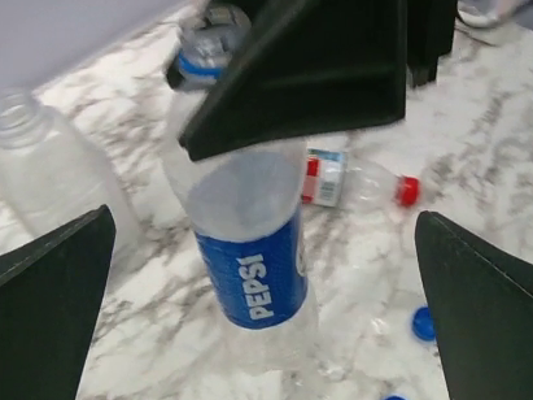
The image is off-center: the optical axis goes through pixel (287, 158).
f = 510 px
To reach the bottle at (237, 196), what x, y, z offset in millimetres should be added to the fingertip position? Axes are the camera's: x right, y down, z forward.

-13, -3, 57

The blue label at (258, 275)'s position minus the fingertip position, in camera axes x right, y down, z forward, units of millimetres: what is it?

-6, 36, 87

